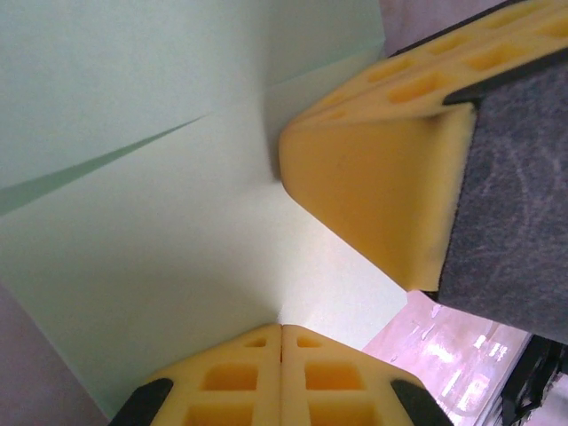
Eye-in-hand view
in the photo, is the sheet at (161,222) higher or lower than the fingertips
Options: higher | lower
higher
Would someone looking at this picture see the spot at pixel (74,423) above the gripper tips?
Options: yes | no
no
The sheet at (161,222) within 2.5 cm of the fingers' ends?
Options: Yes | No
No
